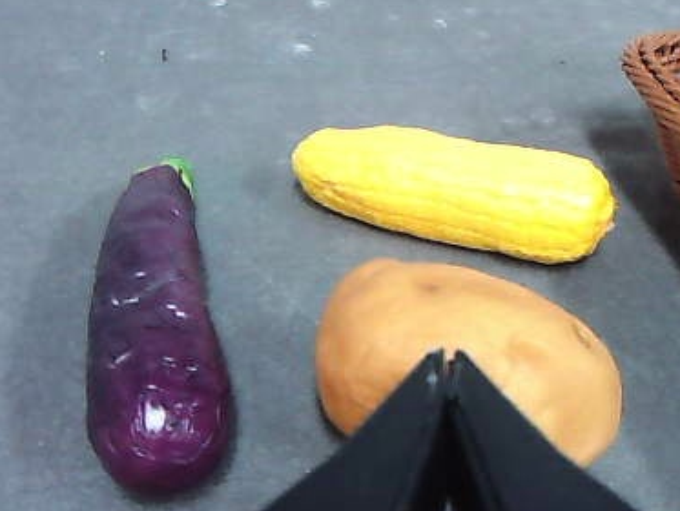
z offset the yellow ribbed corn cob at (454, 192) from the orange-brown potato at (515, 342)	4.0 inches
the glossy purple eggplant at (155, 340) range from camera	9.9 inches
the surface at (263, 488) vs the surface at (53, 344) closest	the surface at (263, 488)
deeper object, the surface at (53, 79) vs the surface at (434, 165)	the surface at (53, 79)
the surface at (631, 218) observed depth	14.5 inches
